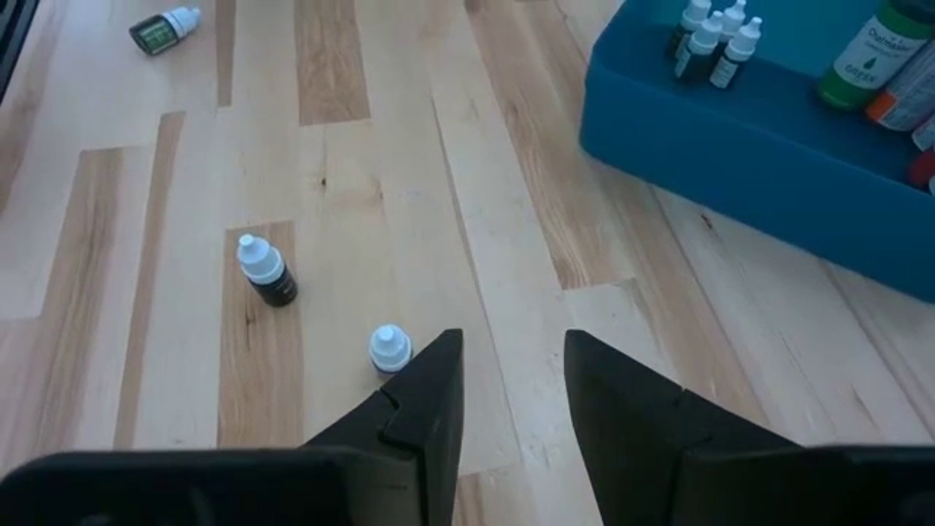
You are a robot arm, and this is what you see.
Is the small bottle located at (265, 268) leftward or rightward of the gripper?
Left.
How far is the white cap located at (390, 345) from the end of the gripper fingers?
9.6 centimetres.
what's the forward distance to the small bottle located at (265, 268) from the fingertips along the tool axis
10.7 centimetres.
